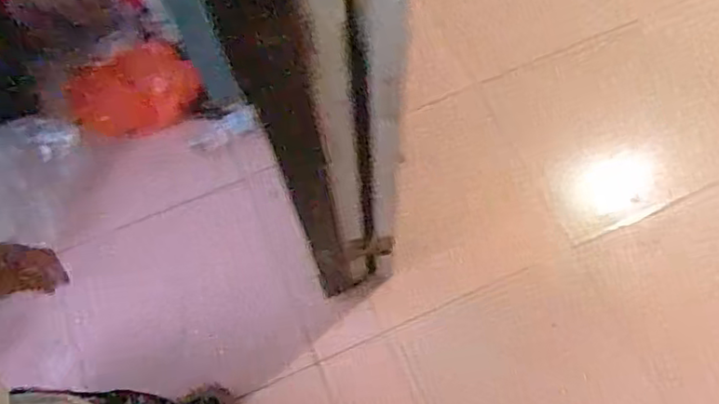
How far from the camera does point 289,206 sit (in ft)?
5.210

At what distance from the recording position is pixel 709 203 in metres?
1.503

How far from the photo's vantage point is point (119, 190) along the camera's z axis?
1520 millimetres

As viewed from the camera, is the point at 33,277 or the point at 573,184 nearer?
the point at 33,277

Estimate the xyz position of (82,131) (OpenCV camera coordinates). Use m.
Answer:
(-0.676, -0.171, 1.510)

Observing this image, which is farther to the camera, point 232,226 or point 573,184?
point 573,184

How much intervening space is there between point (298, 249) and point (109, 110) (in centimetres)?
58.0

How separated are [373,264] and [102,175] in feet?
2.262

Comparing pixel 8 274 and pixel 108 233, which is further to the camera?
pixel 108 233

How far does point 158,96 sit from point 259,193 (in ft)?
1.141

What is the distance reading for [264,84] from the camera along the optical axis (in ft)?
5.141

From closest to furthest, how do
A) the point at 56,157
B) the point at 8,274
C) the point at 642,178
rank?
the point at 8,274 → the point at 56,157 → the point at 642,178

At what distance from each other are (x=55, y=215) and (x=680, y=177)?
1.545m

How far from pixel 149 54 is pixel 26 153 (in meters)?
0.376

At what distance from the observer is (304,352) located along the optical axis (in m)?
1.495

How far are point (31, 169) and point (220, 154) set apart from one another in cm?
43.2

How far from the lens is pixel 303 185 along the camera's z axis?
158.8 cm

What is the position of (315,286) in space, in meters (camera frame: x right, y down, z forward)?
(-0.111, 0.211, 1.550)

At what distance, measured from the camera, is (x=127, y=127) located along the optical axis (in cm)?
154.7

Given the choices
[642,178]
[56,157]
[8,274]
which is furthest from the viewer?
[642,178]

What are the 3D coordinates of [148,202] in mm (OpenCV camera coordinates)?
(-524, 1, 1538)

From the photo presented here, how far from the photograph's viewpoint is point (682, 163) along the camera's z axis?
162.0cm

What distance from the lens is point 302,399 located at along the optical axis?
1.518m
